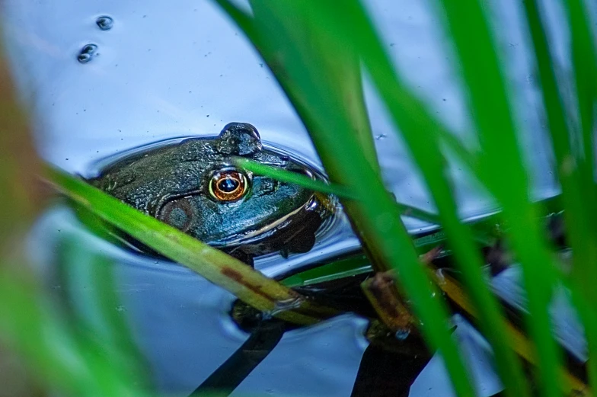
Checking: how far is the frog at (221,193) from the cluster of bubbles at (91,46)?
0.066 m

Tell me the actual length of the cluster of bubbles.
0.016 m

What's the distance to the cluster of bubbles from the camera position?
0.259 m

Let me know the depth of the frog.
0.235 m

